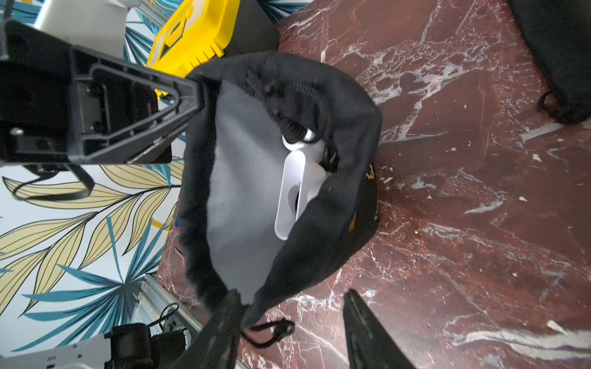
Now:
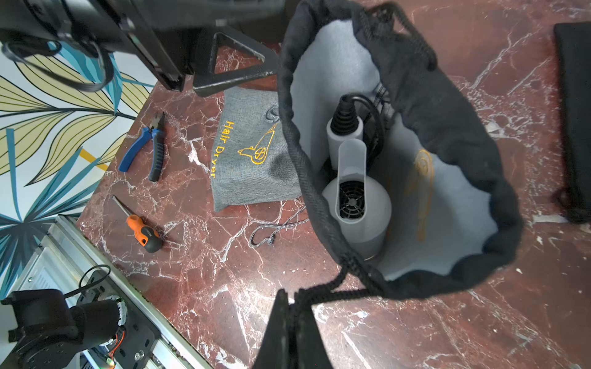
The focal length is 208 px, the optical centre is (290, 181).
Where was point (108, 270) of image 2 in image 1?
[176, 307]
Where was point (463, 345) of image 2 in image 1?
[482, 301]
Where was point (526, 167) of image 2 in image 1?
[497, 90]
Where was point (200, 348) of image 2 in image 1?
[245, 360]
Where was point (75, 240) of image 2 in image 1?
[157, 290]
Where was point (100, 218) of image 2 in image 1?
[168, 268]
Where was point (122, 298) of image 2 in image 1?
[187, 327]
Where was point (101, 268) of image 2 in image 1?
[172, 306]
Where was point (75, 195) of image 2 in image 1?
[154, 255]
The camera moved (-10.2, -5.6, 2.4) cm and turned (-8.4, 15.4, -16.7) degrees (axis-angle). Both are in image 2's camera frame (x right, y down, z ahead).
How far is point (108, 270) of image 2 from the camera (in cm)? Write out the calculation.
In image 1: (176, 307)
Lens distortion: small, but non-square pixels can throw off triangulation
Depth by eye: about 41.1 cm
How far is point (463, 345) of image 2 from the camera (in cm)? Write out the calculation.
In image 1: (482, 301)
Lens distortion: small, but non-square pixels can throw off triangulation
Depth by eye: about 23.2 cm
